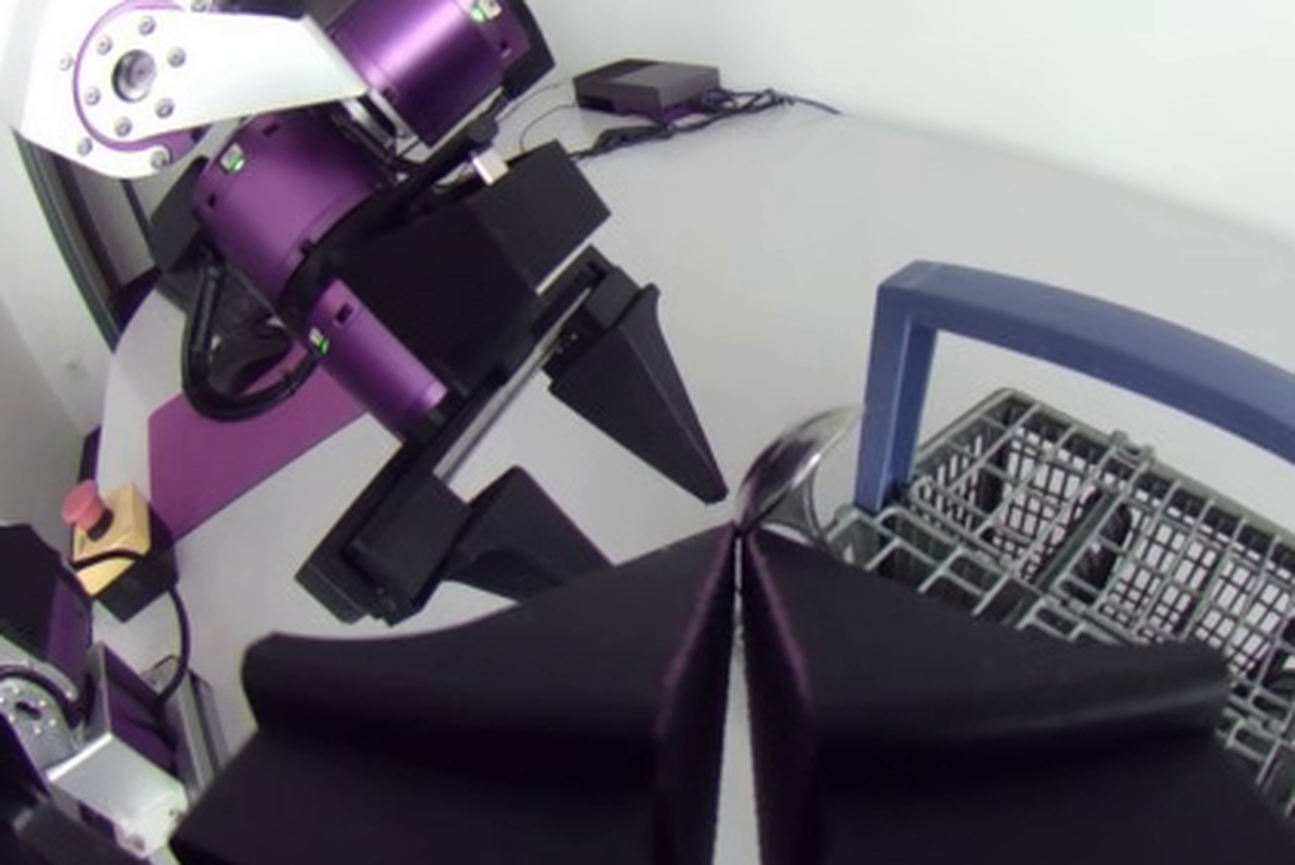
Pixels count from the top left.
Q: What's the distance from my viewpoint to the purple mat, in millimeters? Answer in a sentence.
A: The purple mat appears at a camera distance of 462 millimeters.
